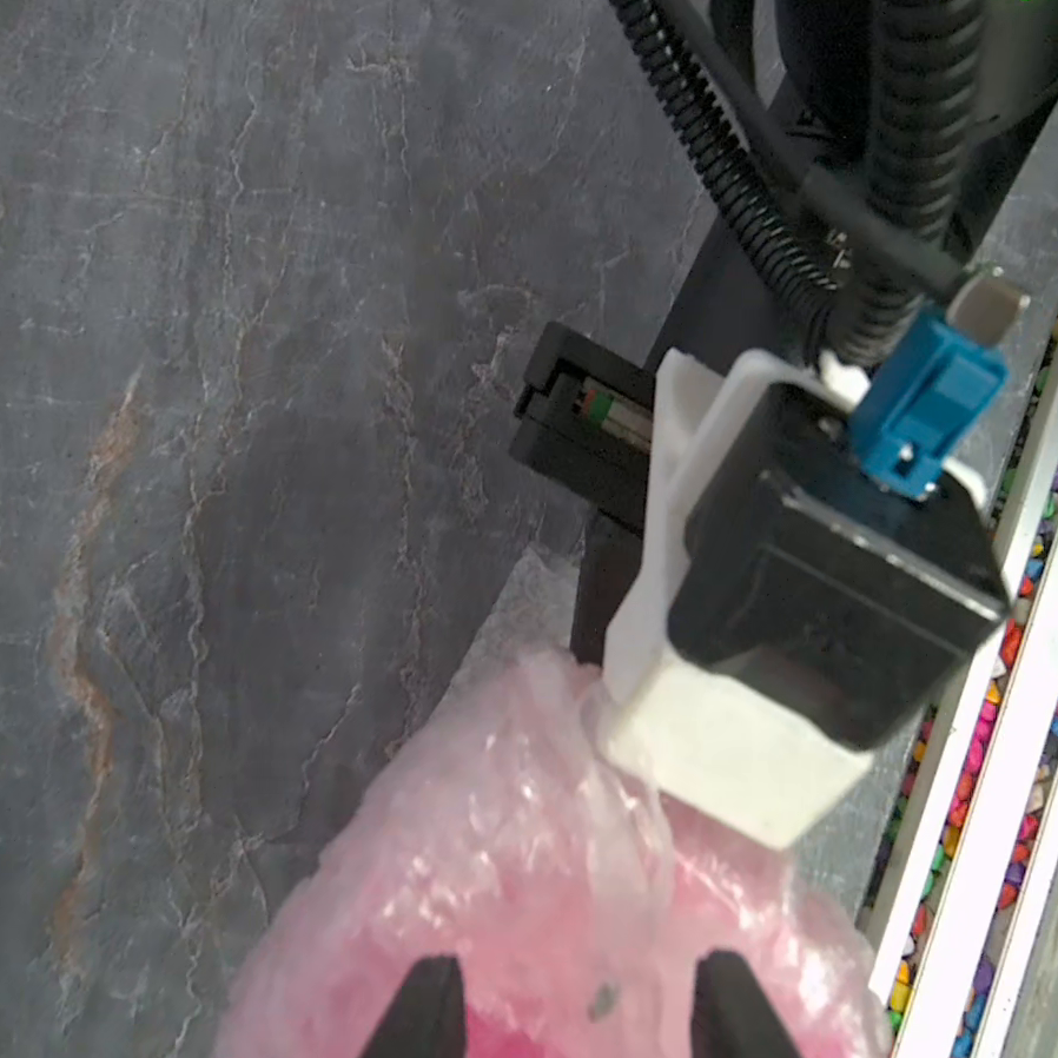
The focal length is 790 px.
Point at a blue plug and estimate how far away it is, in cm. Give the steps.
Pixel: (933, 405)
Endpoints: (873, 373), (964, 436)
Span in the image = sqrt((964 - 873)^2 + (436 - 373)^2) = 111 px
Physical span ≈ 1.2 cm
Depth = focal length * physical span / span in the image = 790 * 1.2 / 111 = 8.5 cm
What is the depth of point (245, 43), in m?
0.275
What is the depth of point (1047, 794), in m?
0.305
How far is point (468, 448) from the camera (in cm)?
27.6
